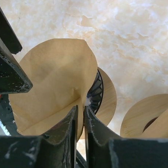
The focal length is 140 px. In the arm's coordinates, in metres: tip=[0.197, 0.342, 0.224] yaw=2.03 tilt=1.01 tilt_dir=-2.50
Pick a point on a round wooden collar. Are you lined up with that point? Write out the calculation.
Round wooden collar: pixel (110, 103)
Going straight down, the gripper lands at: (106, 107)
Error right in the image ≈ 0.024 m
Error up in the image ≈ 0.006 m
Image right, in the arm's axes = (cos(yaw), sin(yaw)) = (cos(2.03), sin(2.03)) = (-0.443, 0.896)
Image up, in the arm's axes = (-sin(yaw), cos(yaw)) = (-0.896, -0.443)
Move = error right * image right + error up * image up = 0.024 * (-0.443, 0.896) + 0.006 * (-0.896, -0.443) = (-0.016, 0.019) m
Goal = tip + move = (0.197, 0.342) + (-0.016, 0.019) = (0.181, 0.361) m
Distance to move = sqrt((-0.016)^2 + 0.019^2) = 0.025 m
Lined up (within 0.02 m)? 0.025 >= 0.02, so no
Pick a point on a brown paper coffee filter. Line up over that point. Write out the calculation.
Brown paper coffee filter: pixel (55, 77)
Going straight down, the gripper lands at: (106, 107)
Error right in the image ≈ -0.037 m
Error up in the image ≈ 0.037 m
Image right, in the arm's axes = (cos(yaw), sin(yaw)) = (cos(2.03), sin(2.03)) = (-0.443, 0.896)
Image up, in the arm's axes = (-sin(yaw), cos(yaw)) = (-0.896, -0.443)
Move = error right * image right + error up * image up = -0.037 * (-0.443, 0.896) + 0.037 * (-0.896, -0.443) = (-0.017, -0.050) m
Goal = tip + move = (0.197, 0.342) + (-0.017, -0.050) = (0.180, 0.292) m
Distance to move = sqrt((-0.017)^2 + (-0.050)^2) = 0.053 m
Already lined up (within 0.02 m)? 0.053 >= 0.02, so no
